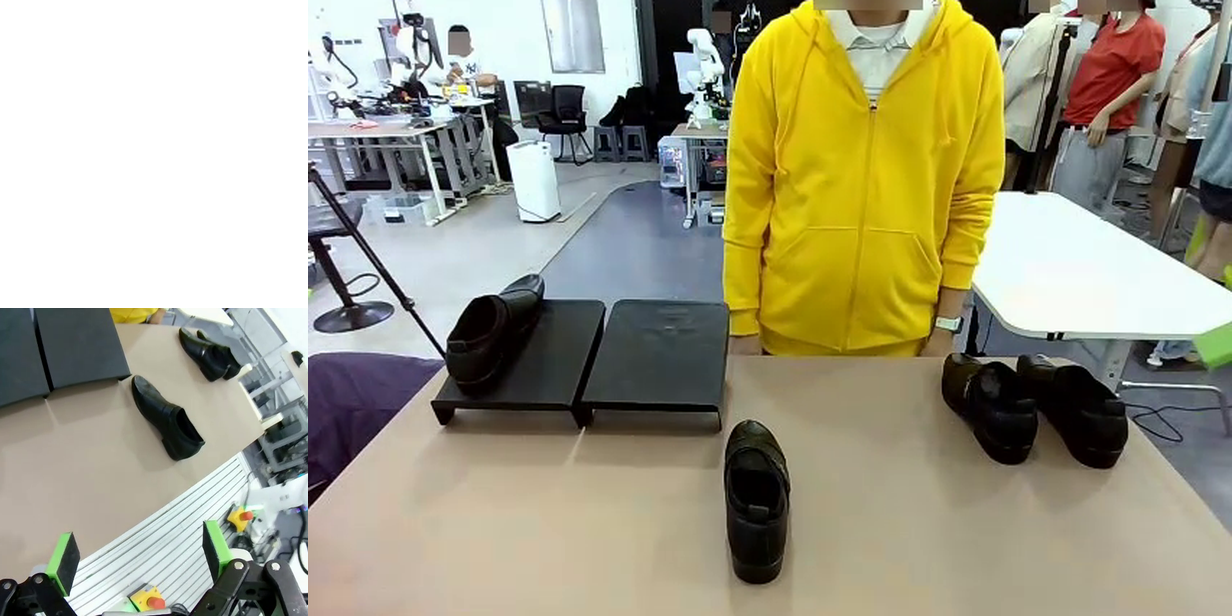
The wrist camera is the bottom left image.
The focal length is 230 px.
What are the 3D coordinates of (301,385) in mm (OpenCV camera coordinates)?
(1487, -763, 1933)

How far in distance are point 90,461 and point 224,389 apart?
68.2 centimetres

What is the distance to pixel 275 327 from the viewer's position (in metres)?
3.007

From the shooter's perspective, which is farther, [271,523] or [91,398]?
[271,523]

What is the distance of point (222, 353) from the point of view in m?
0.852

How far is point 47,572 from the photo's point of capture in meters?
0.109

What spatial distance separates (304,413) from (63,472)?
2331 mm

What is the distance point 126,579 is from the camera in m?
0.608

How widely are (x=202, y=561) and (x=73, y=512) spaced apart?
1.747ft

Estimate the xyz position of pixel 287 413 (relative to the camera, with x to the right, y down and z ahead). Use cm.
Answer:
(151.8, -54.5, 231.0)

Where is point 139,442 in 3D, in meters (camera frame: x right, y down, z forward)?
(-0.039, -0.051, 0.602)

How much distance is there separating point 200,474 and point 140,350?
0.449 m

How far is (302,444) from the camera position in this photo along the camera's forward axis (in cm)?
241.2

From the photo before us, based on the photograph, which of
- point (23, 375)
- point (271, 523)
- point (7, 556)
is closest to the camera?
point (7, 556)

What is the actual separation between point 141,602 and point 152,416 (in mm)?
502

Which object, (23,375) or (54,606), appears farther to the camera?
(23,375)

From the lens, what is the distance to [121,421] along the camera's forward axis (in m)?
0.588

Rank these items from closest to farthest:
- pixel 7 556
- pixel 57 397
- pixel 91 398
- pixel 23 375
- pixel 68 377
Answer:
pixel 7 556
pixel 23 375
pixel 68 377
pixel 57 397
pixel 91 398

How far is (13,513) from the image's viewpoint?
15.18 inches

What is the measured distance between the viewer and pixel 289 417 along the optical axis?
2.409m

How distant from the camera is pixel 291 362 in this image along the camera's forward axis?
2016mm

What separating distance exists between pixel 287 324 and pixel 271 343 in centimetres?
46.1

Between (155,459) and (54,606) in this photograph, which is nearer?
(54,606)
